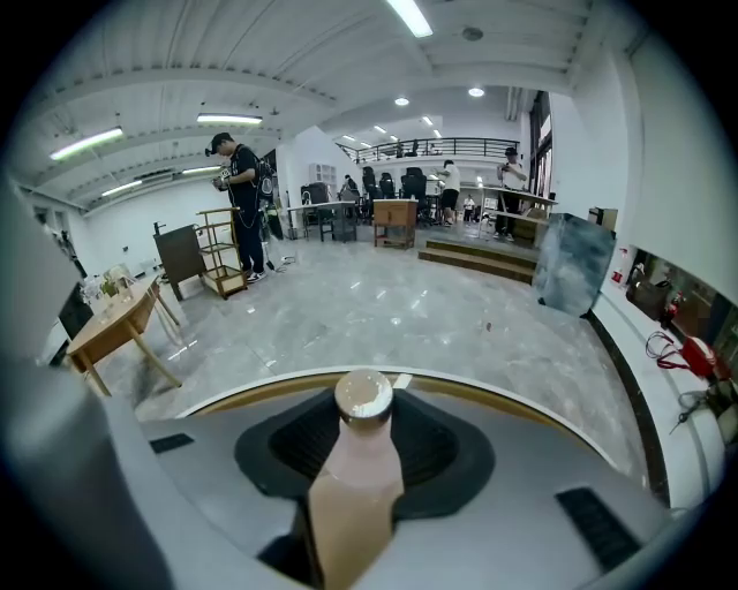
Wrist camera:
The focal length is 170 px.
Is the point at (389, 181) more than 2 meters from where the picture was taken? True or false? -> True
